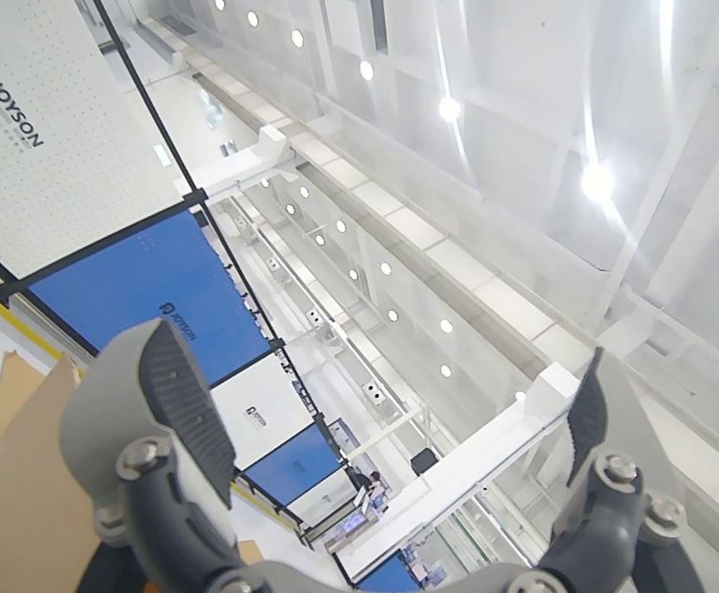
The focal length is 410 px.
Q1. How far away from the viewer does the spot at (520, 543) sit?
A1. Approximately 274.6 in

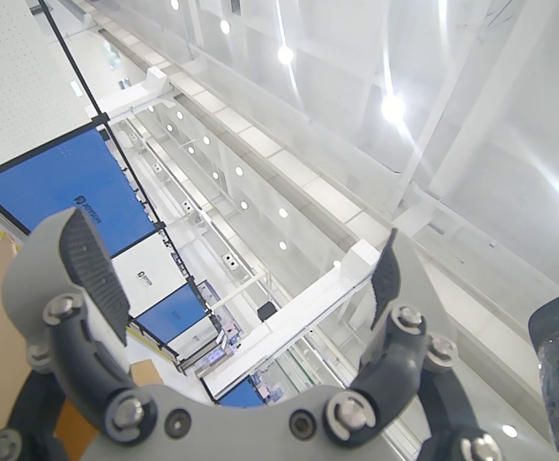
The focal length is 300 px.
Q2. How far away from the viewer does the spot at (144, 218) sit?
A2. Approximately 121.7 in

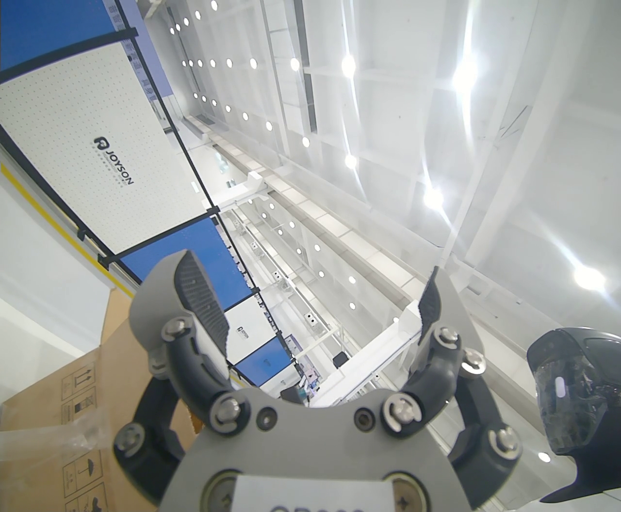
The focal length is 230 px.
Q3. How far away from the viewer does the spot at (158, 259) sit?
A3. Approximately 96.0 in

